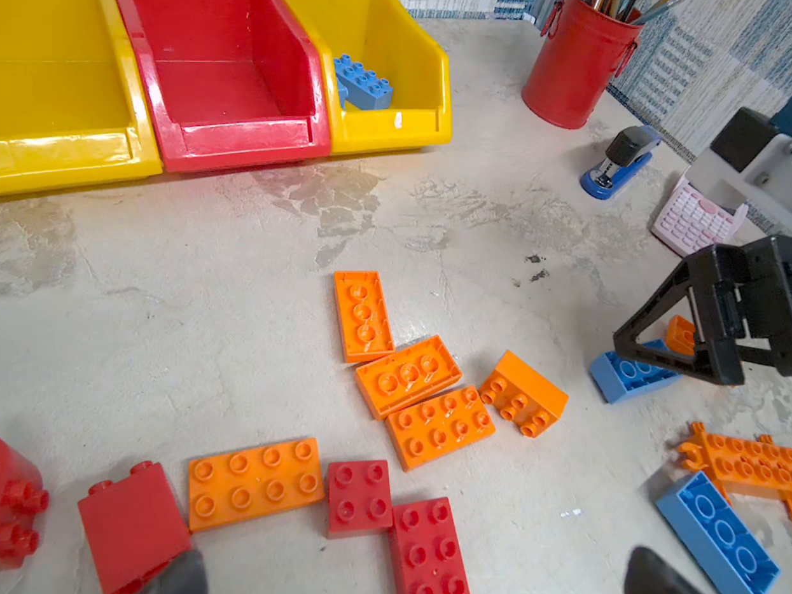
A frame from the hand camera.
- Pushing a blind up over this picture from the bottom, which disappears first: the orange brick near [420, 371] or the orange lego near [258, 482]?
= the orange lego
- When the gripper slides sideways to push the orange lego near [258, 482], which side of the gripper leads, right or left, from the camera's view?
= left
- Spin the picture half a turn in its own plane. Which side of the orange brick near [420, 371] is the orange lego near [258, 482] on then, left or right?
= right
